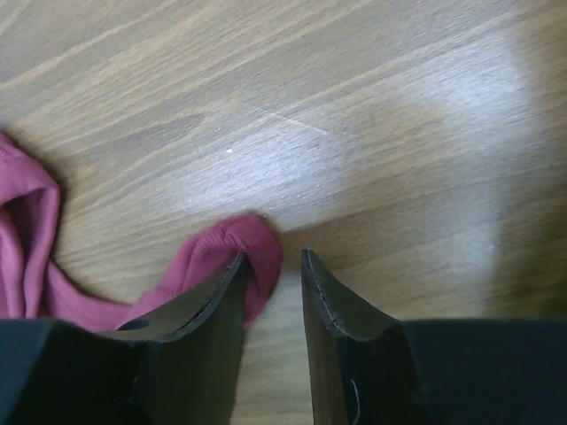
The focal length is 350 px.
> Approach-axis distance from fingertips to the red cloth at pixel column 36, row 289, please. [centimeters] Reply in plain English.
Around 2.0 centimeters to go.
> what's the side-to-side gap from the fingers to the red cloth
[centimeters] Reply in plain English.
For the red cloth: 14.5 centimeters to the left.
